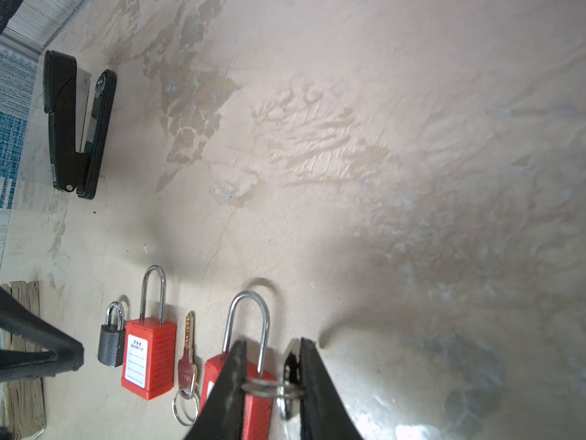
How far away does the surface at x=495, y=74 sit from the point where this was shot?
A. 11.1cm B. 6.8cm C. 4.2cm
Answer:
A
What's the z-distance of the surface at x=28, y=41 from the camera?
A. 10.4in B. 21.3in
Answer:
B
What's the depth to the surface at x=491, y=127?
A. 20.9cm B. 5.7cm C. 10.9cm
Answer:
C
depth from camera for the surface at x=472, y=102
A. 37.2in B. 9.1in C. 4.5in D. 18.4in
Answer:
C
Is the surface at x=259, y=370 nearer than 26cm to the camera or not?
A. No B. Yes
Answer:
B
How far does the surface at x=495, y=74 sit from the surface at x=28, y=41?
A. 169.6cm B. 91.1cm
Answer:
B
